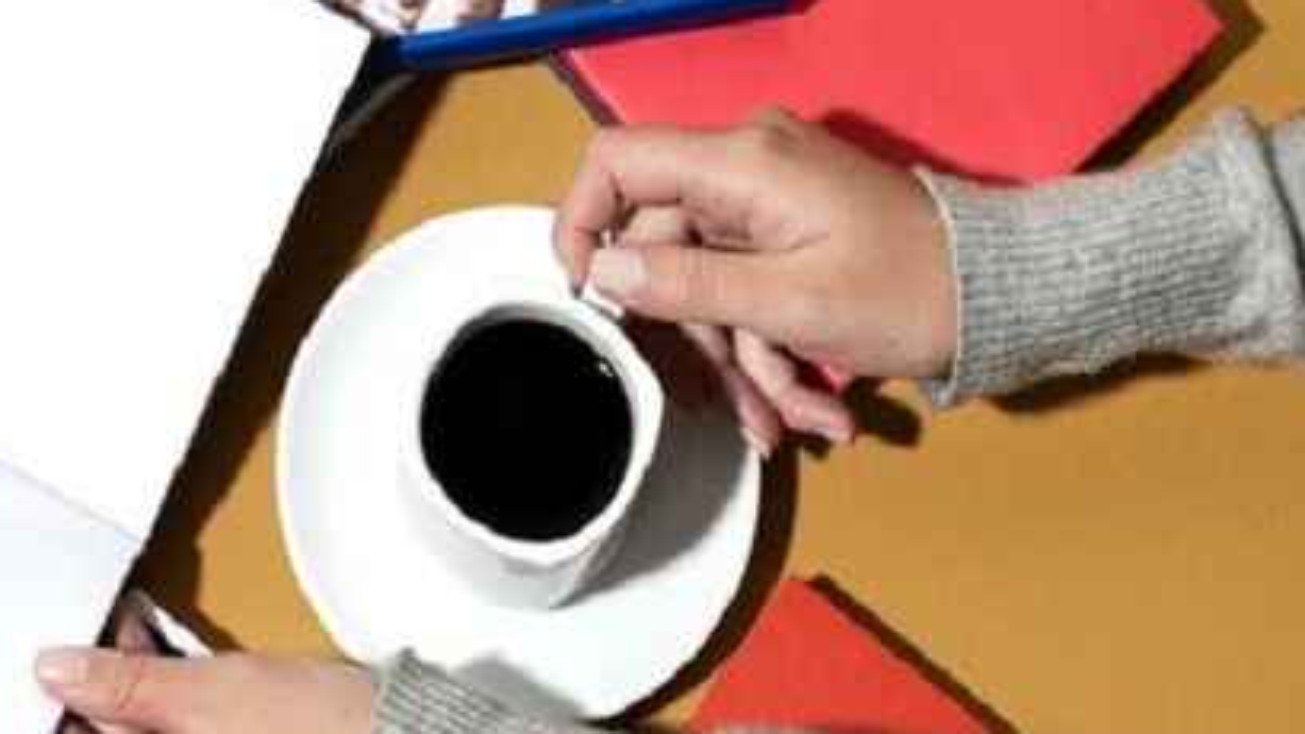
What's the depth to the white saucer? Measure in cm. It's about 104.0 cm away.
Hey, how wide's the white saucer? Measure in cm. It's about 14.0 cm across.
